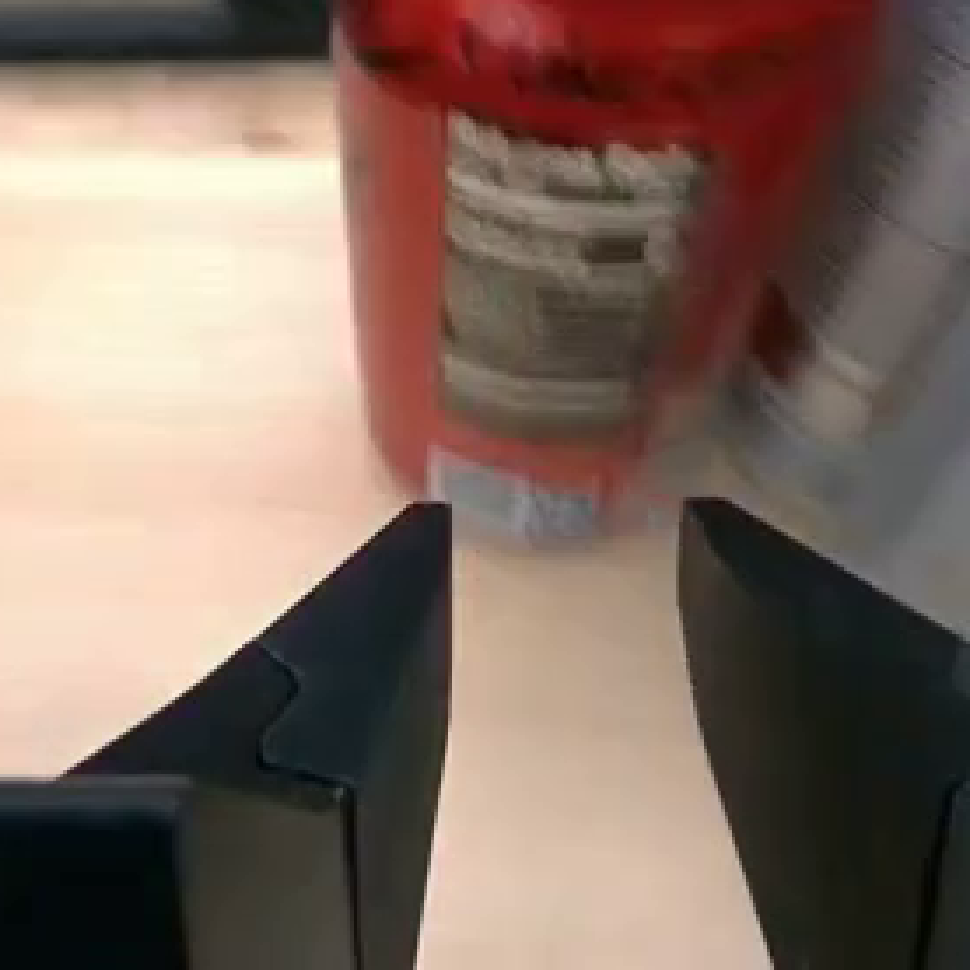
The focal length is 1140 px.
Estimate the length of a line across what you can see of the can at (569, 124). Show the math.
True span ~ 5.9 cm
Edges: (341, 124), (838, 124)
Span in pixels = 838 - 341 = 497 px
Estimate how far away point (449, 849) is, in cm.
18.3
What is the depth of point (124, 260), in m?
0.248
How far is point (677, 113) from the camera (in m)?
0.119
